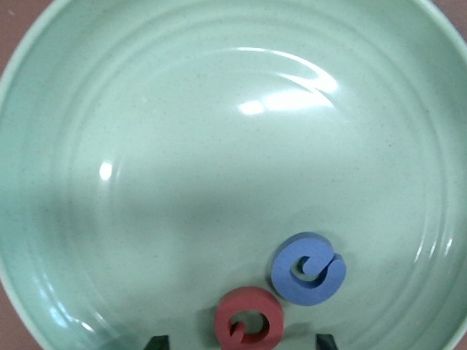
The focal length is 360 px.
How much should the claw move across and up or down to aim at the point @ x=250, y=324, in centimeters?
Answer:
Right by 0.4 centimetres, then up by 1.0 centimetres.
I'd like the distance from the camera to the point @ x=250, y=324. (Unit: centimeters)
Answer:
16.8 centimetres.
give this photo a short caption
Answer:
red and blue curled pieces in a green dish
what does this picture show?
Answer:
it shows a blue curly piece and a red curly piece lying in a pale green dish, with gripper tips at the bottom edge.
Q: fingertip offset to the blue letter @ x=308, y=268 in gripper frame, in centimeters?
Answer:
Right by 2.9 centimetres, then up by 4.0 centimetres, then back by 0.7 centimetres.
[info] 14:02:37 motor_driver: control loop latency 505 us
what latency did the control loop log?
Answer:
the control loop latency was 505 us.
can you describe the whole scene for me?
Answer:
a pale green round dish, like a plate or shallow bowl, fills most of the view, with light glinting off its glossy surface. two small curled foam-like pieces sit in it, a blue one and a red one. the dark tips of a gripper poke in at the bottom edge, on either side of the red piece.
